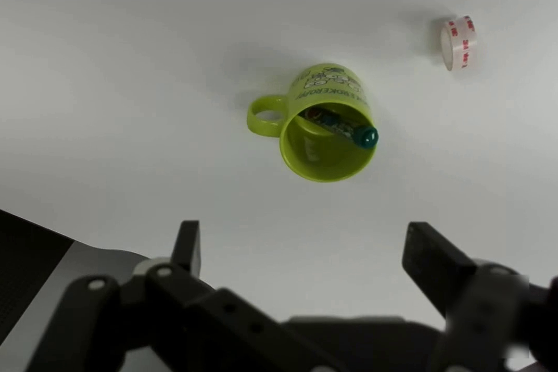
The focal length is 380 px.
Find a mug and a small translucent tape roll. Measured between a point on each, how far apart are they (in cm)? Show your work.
Mug: at (329, 88), depth ≈ 33.6 cm
Small translucent tape roll: at (463, 44), depth ≈ 32.5 cm
Offset across the image ≈ 11.6 cm
Depth offset = 33.6 − 32.5 = 1.1 cm
Distance = √(offset across the image² + depth offset²) = √(11.6² + 1.1²) = 11.7 cm
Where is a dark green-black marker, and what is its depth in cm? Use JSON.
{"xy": [338, 127], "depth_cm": 34.3}
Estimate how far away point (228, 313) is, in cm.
9.0
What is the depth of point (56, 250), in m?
0.951
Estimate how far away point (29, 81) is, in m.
0.464
